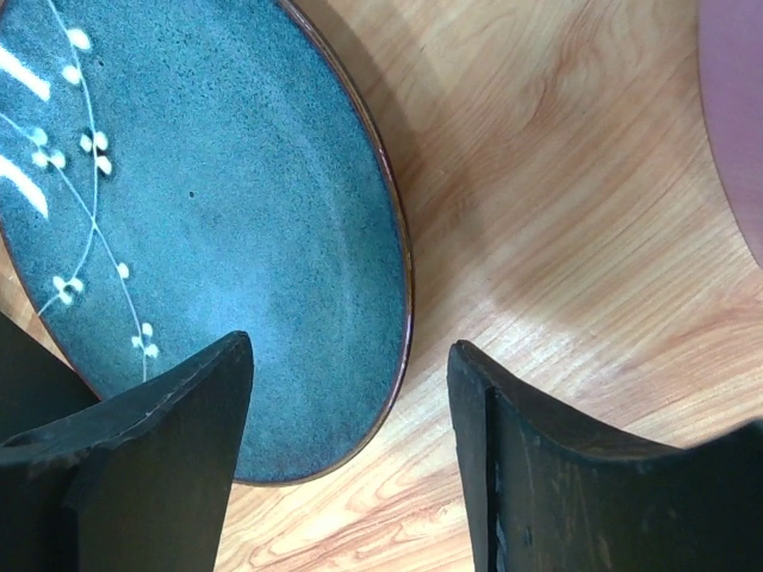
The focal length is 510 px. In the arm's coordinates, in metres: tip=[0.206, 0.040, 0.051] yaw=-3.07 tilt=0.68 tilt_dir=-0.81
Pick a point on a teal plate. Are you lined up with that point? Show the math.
Teal plate: pixel (192, 181)
Where the gripper would land if lowered straight down: (375, 321)
Gap right in the image ≈ -0.084 m
Gap up in the image ≈ 0.037 m
Image right, in the arm's axes = (cos(yaw), sin(yaw)) = (cos(-3.07), sin(-3.07)) = (-0.997, -0.072)
Image up, in the arm's axes = (-sin(yaw), cos(yaw)) = (0.072, -0.997)
Move = gap right × image right + gap up × image up = -0.084 × (-0.997, -0.072) + 0.037 × (0.072, -0.997) = (0.086, -0.031) m
Target = tip + move = (0.206, 0.040) + (0.086, -0.031) = (0.292, 0.009) m
Length of the move = √(0.086² + (-0.031)²) = 0.091 m
Lined up (within 0.02 m)? 0.091 ≥ 0.02, so no
